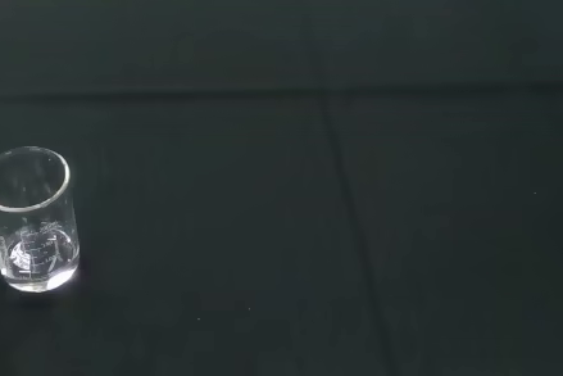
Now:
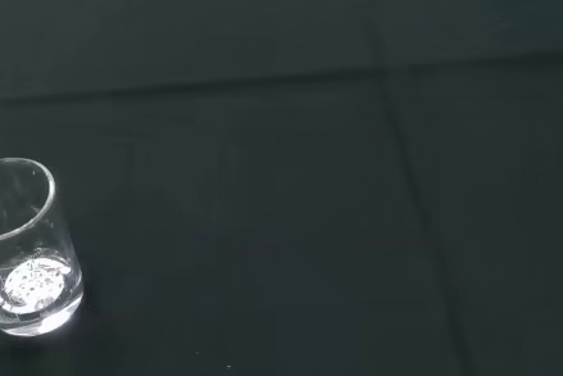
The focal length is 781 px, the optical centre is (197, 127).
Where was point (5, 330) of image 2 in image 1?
[17, 286]
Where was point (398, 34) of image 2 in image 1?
[337, 60]
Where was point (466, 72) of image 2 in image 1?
[390, 96]
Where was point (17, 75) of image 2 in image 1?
[11, 74]
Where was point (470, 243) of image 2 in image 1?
[387, 232]
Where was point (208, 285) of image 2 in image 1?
[181, 257]
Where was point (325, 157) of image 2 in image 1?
[275, 159]
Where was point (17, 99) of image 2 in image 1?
[12, 96]
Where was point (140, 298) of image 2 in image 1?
[126, 265]
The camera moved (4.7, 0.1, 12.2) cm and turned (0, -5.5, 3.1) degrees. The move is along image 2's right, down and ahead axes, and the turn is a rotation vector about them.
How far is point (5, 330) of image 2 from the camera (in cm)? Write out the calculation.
In image 1: (17, 286)
Lens distortion: small
With the camera's turn undone = (17, 286) rotated by (0, 5.5, -3.1) degrees = (103, 291)
Parallax in x = 103 - 5 = 98 px
Pixels from centre = 103 - 197 = -94 px
Depth = (focal length · move right - pixels from centre · move ahead) / parallax = (781 · 4.7 - (-94) · 12.2) / 98 = (3670.7 - (-1146.8)) / 98 = 4817.5 / 98 = 49.2 cm
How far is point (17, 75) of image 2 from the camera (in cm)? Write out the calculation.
In image 1: (11, 74)
Lens distortion: small
With the camera's turn undone = (11, 74) rotated by (0, 5.5, -3.1) degrees = (86, 83)
Parallax in x = 86 - 17 = 69 px
Pixels from centre = 86 - 197 = -111 px
Depth = (focal length · move right - pixels from centre · move ahead) / parallax = (781 · 4.7 - (-111) · 12.2) / 69 = (3670.7 - (-1354.2)) / 69 = 5024.9 / 69 = 72.8 cm
